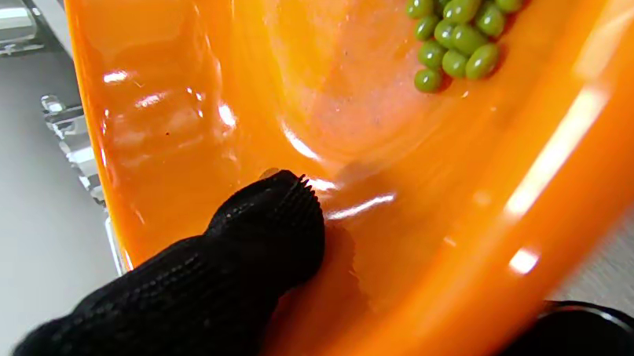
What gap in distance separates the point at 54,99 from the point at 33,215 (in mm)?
135

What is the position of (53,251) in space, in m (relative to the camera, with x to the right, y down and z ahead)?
(-0.216, 0.061, 0.353)

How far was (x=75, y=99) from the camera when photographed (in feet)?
1.486

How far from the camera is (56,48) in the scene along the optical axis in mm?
490

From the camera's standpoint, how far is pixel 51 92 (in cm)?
45.1

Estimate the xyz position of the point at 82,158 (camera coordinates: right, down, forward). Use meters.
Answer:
(-0.217, -0.016, 0.410)

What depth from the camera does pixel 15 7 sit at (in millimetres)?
515

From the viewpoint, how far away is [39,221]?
14.40 inches

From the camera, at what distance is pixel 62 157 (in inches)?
16.12

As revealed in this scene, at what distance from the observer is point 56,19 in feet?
1.656

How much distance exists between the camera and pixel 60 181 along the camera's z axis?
393 mm

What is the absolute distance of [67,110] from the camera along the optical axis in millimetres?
441

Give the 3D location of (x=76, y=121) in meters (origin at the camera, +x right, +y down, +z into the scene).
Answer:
(-0.233, -0.053, 0.435)
